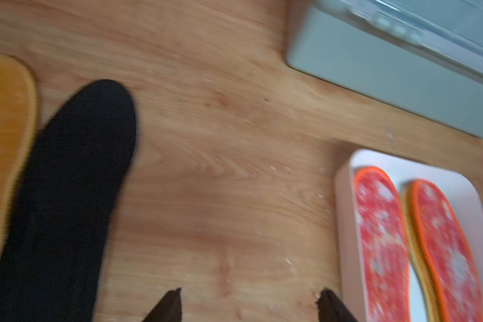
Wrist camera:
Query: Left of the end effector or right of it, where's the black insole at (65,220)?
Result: left
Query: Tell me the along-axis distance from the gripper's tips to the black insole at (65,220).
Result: 8.4 centimetres
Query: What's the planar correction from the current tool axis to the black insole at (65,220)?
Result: 14.5 centimetres left, then 2.7 centimetres down
